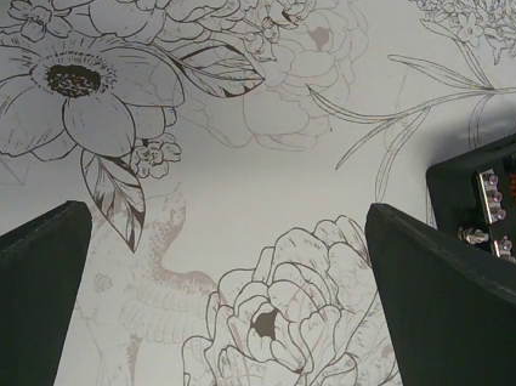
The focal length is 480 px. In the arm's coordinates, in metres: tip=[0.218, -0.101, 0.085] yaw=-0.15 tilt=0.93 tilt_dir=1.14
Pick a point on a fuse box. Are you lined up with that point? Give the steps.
Fuse box: pixel (500, 194)
Where the gripper would land if it went straight down: (160, 193)
Error right in the image ~ 0.187 m
Error up in the image ~ -0.004 m
Image right, in the arm's axes = (cos(yaw), sin(yaw)) = (cos(-0.15), sin(-0.15)) = (0.989, -0.149)
Image up, in the arm's axes = (-sin(yaw), cos(yaw)) = (0.149, 0.989)
Move = error right * image right + error up * image up = 0.187 * (0.989, -0.149) + (-0.004) * (0.149, 0.989) = (0.184, -0.032) m
Goal = tip + move = (0.218, -0.101) + (0.184, -0.032) = (0.402, -0.133) m
Distance to move = sqrt(0.184**2 + (-0.032)**2) = 0.187 m
Lined up (within 0.02 m)? 0.187 >= 0.02, so no
